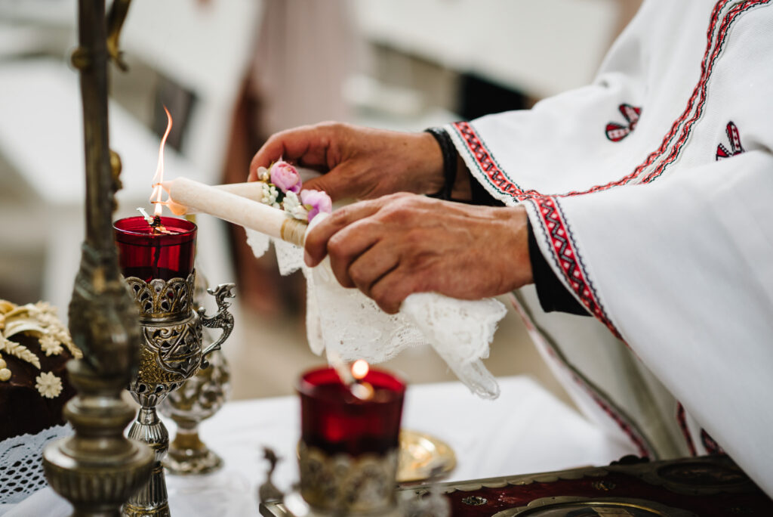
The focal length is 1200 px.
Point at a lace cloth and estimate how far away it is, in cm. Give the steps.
Location: (386, 330)
Opposite edges: (247, 239), (488, 354)
Apparent size = sqrt((488 - 247)^2 + (354 - 239)^2) = 267 px
Actual size ≈ 22.9 cm
Depth = focal length * actual size / apparent size = 1200 * 22.9 / 267 = 102.9 cm
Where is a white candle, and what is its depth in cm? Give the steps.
Location: (234, 207)
Opposite edges: (163, 184), (305, 230)
Apparent size = sqrt((305 - 163)^2 + (230 - 184)^2) = 149 px
Actual size ≈ 12.2 cm
Depth = focal length * actual size / apparent size = 1200 * 12.2 / 149 = 98.3 cm
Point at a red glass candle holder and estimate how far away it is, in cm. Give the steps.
Location: (350, 413)
Opposite edges: (300, 409), (399, 417)
Apparent size = sqrt((399 - 300)^2 + (417 - 409)^2) = 99 px
Actual size ≈ 6.4 cm
Depth = focal length * actual size / apparent size = 1200 * 6.4 / 99 = 77.6 cm
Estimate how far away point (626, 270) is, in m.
0.994
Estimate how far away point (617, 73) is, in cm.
141.9
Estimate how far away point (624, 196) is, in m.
1.008
